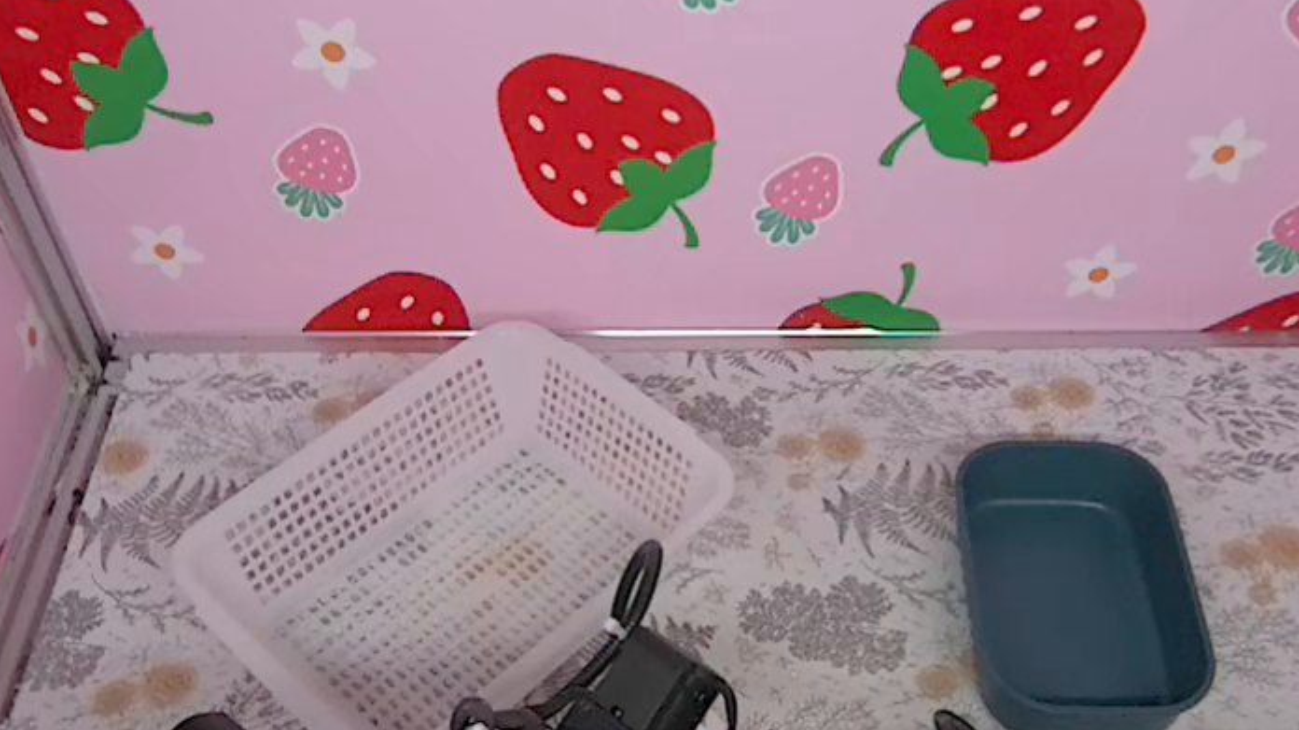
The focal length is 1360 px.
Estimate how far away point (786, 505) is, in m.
1.13
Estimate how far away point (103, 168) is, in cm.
113.2
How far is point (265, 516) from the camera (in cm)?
101.1
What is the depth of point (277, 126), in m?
1.11
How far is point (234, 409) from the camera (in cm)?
119.9
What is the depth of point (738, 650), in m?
1.04
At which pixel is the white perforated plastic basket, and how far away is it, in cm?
(433, 561), 107.9 cm
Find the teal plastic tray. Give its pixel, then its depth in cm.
(1075, 564), 108.4 cm
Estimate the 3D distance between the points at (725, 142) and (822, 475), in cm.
28.9
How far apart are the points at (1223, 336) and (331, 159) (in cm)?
82.9
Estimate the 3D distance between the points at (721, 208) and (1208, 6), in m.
0.41
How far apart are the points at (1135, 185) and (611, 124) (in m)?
0.45
